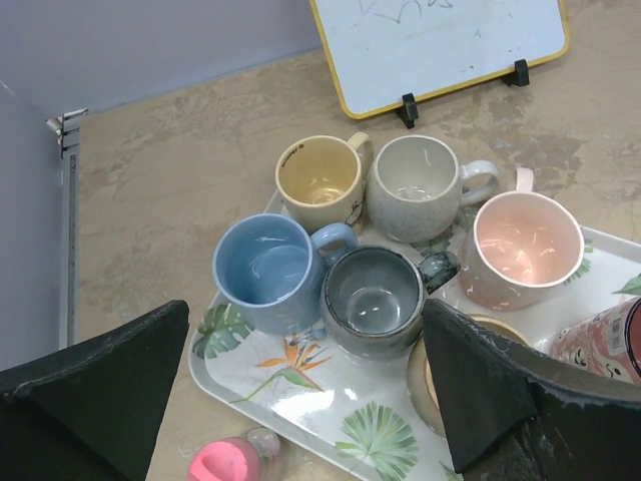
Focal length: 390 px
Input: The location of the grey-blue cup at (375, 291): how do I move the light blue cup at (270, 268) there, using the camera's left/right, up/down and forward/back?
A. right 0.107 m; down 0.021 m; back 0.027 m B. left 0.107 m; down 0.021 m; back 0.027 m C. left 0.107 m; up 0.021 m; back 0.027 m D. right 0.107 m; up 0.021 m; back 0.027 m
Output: A. right 0.107 m; down 0.021 m; back 0.027 m
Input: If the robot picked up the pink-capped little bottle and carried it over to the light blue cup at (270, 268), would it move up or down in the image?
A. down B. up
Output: B. up
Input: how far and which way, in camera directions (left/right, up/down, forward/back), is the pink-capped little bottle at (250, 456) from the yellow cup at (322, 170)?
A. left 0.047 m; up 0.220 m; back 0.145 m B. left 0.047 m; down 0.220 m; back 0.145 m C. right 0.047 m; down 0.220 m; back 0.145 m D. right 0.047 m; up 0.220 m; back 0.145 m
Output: B. left 0.047 m; down 0.220 m; back 0.145 m
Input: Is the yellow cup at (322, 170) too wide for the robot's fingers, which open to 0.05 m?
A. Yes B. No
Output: A. Yes
